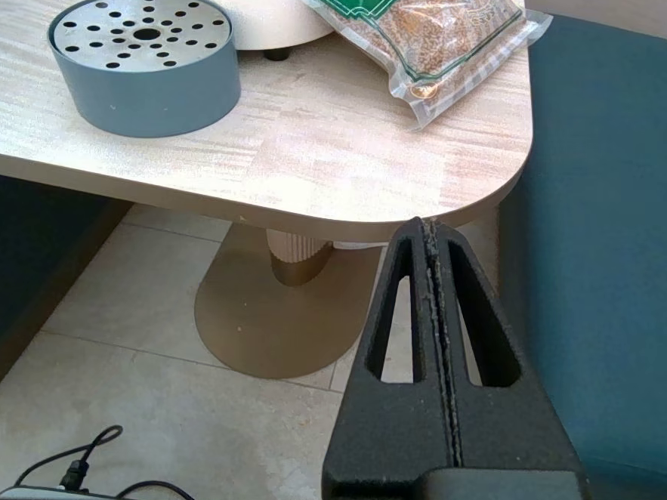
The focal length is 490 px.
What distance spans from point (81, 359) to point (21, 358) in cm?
11.4

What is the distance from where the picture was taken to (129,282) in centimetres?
112.6

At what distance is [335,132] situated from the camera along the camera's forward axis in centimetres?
36.5

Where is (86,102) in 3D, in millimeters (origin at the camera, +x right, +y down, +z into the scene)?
(-159, -96, 332)

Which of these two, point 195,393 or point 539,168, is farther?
point 195,393

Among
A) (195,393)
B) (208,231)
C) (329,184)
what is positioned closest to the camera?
(329,184)

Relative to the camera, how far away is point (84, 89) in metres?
0.33

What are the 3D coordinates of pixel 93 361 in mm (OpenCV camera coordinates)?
(-471, 221, 1004)

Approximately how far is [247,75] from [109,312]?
82.4 cm

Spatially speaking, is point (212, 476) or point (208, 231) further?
point (208, 231)

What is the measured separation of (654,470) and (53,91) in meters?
0.67

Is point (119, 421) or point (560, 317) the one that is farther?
point (119, 421)

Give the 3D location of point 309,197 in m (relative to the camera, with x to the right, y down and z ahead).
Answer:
(-0.014, -0.034, 0.319)

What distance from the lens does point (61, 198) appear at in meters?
0.99

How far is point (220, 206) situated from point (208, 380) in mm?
743

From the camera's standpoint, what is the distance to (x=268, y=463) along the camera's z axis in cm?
88.4

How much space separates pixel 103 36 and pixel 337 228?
0.21 metres

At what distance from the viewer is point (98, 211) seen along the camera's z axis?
1.12 metres

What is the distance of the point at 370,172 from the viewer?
0.34 m

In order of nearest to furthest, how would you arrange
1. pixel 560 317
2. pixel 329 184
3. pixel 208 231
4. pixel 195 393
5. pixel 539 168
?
1. pixel 329 184
2. pixel 560 317
3. pixel 539 168
4. pixel 195 393
5. pixel 208 231

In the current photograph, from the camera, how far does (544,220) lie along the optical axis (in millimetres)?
704

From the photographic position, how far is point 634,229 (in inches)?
26.76

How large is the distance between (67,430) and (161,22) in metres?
0.82
